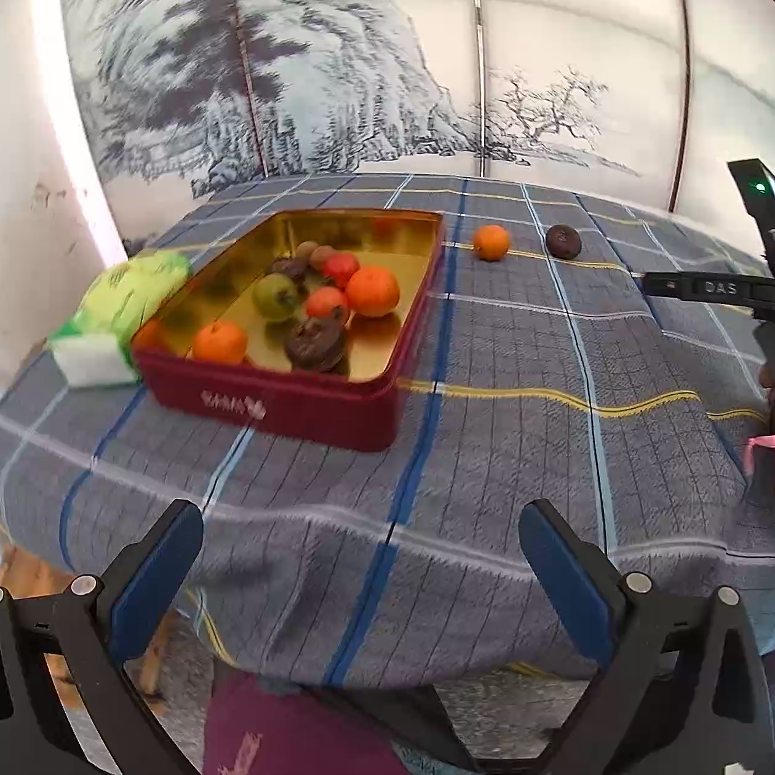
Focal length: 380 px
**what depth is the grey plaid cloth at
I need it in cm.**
Approximately 15.0 centimeters.

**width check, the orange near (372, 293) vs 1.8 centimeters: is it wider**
Yes.

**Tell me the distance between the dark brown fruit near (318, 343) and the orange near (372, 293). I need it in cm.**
Approximately 5.9 centimeters.

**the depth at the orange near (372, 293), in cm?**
Approximately 26.1 centimeters.

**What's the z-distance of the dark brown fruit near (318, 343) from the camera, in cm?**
Approximately 23.3 centimeters.

